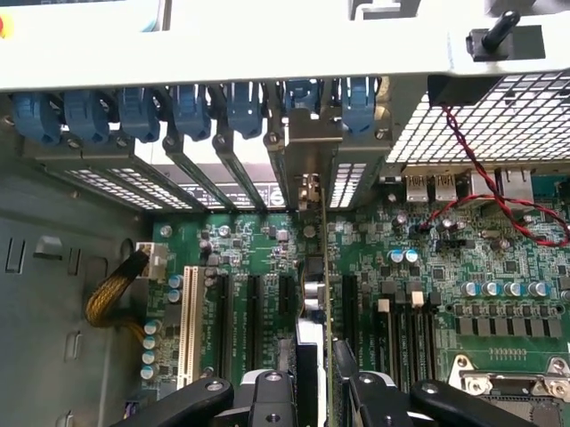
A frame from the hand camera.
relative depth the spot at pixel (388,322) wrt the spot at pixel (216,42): 9.7 cm
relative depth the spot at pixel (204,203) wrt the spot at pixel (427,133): 5.6 cm
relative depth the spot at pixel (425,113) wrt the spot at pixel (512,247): -7.6 cm
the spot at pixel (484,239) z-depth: 22.8 cm
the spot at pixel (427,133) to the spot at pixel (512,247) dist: 11.5 cm
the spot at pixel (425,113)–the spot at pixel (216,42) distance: 9.4 cm
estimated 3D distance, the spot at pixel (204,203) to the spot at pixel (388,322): 13.1 cm
